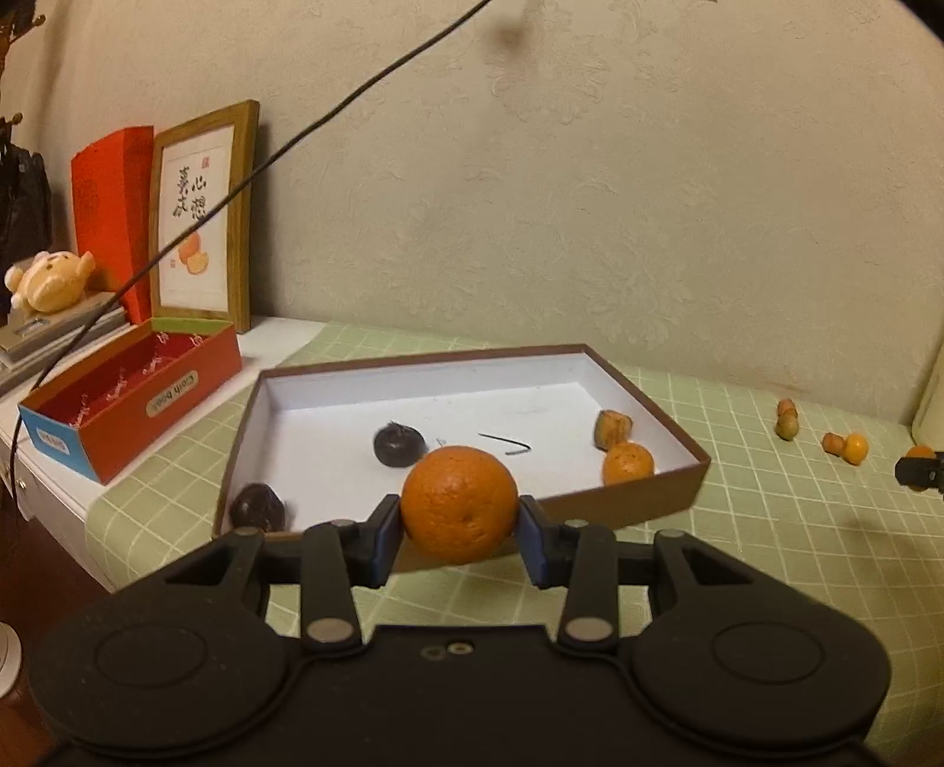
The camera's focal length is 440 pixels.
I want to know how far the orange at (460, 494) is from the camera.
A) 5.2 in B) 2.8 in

A)

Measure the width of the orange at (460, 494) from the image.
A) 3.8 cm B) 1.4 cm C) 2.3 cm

A)

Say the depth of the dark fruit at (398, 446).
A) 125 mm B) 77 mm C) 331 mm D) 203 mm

C)

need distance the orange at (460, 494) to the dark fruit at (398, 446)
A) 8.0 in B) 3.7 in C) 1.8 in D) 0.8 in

A)

